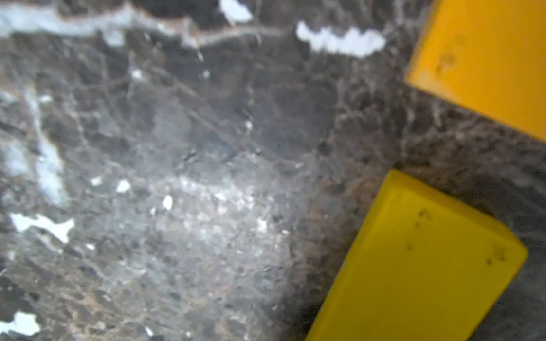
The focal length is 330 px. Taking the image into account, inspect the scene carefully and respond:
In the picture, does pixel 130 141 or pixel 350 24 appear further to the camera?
pixel 130 141

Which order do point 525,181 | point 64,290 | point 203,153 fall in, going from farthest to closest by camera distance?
1. point 64,290
2. point 203,153
3. point 525,181

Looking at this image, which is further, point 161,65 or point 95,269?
point 95,269

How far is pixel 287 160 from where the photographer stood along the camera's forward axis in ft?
0.256

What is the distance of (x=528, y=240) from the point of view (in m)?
0.065

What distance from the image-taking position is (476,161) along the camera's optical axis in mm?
65

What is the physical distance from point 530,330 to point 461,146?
51 mm

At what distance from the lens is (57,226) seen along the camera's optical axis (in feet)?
0.335

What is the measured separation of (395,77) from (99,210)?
8.1 centimetres

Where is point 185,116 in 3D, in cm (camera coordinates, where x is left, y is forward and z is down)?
(1.9, 8.3, -1.1)

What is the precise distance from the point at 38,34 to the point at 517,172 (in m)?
0.109

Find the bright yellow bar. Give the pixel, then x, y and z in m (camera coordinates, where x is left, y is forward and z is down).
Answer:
[385, 329], at (-0.025, 0.066, 0.032)

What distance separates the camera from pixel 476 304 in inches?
2.28

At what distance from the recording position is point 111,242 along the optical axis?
0.099 metres

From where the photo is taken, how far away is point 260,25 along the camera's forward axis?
7.2cm

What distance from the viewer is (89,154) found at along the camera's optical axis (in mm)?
93

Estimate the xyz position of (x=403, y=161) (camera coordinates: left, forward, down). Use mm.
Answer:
(-29, 70, -2)

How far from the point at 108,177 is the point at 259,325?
0.054 m
